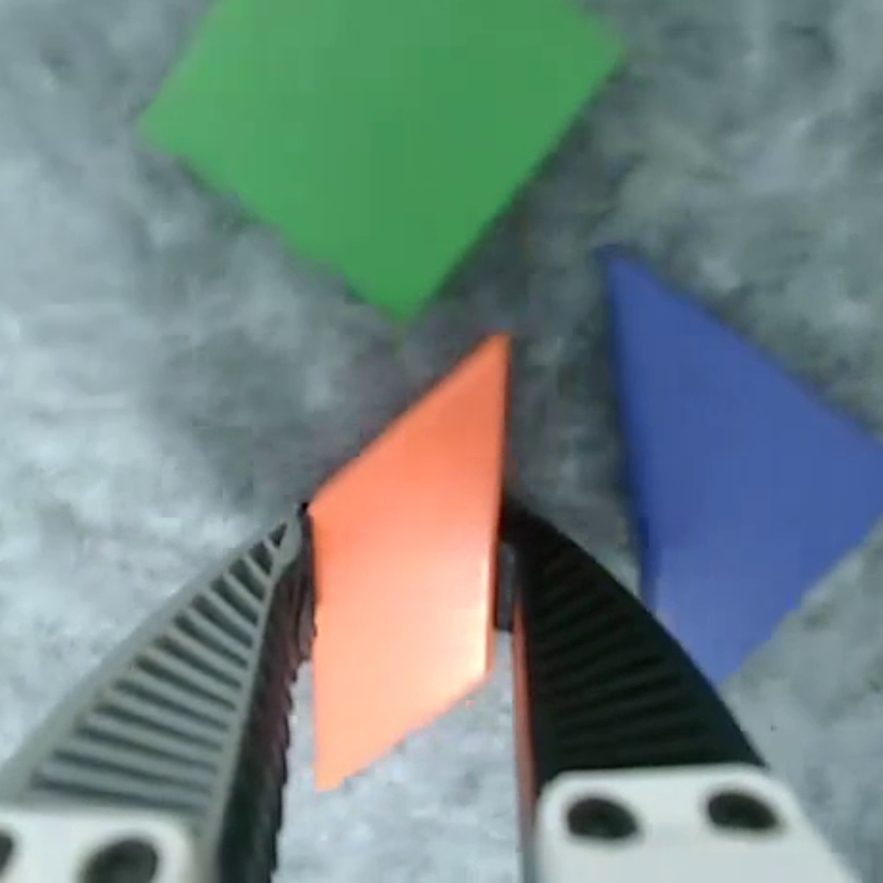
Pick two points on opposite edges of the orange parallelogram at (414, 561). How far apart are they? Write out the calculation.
Physical span ≈ 2.5 cm
Edge pixels: (312, 556), (496, 566)
Apparent span = sqrt((496 - 312)^2 + (566 - 556)^2) = 184 px
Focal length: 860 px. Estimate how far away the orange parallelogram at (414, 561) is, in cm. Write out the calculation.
Distance = focal length * physical span / apparent span = 860 * 2.5 / 184 = 11.7 cm
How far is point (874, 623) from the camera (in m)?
0.13
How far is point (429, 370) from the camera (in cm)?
11.0
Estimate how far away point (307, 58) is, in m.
0.09
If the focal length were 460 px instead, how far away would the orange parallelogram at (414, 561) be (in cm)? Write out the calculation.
Distance = focal length * physical span / apparent span = 460 * 2.5 / 184 = 6.2 cm
